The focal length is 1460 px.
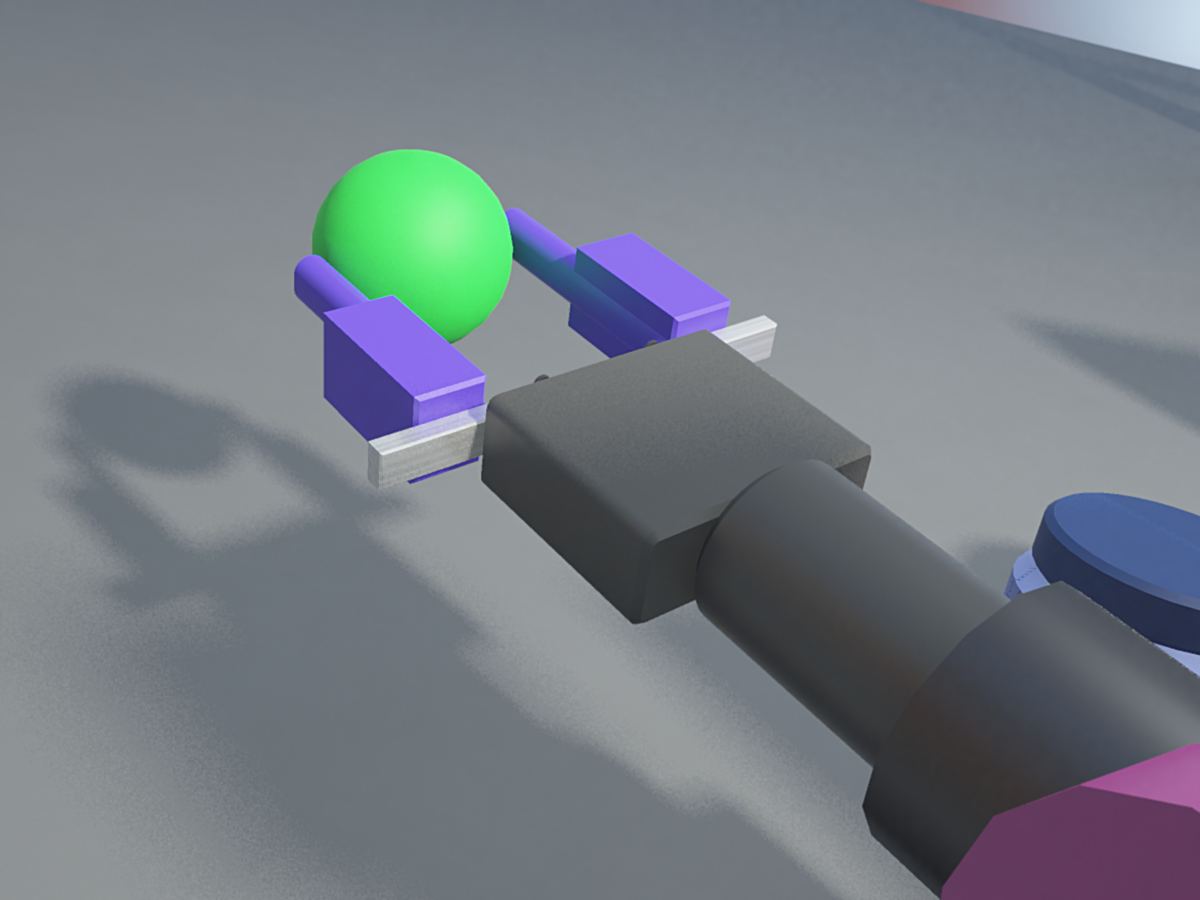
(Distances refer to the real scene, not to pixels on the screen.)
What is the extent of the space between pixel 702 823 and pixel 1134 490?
420 mm

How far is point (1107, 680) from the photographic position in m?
0.253

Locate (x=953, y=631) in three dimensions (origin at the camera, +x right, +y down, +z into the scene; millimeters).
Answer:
(67, 34, 276)

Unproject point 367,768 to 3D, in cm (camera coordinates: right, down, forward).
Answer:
(-6.3, 8.7, 39.6)

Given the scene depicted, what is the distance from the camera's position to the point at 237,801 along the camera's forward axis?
373mm

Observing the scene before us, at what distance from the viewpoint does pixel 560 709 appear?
443 millimetres

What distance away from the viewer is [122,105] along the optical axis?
42.06 inches

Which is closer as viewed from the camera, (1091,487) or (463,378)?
(463,378)

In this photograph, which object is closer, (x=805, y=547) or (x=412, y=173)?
(x=805, y=547)

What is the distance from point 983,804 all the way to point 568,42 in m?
1.797

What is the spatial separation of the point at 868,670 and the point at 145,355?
44.2 centimetres

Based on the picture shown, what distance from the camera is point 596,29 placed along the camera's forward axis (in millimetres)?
2149

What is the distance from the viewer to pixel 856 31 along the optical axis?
3.117 metres

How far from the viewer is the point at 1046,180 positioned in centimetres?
166.8

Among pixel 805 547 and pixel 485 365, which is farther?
pixel 485 365

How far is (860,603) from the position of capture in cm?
28.5

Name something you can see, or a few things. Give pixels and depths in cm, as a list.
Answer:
- ball (418, 238): 38.8 cm

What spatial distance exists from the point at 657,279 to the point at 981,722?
0.173 meters
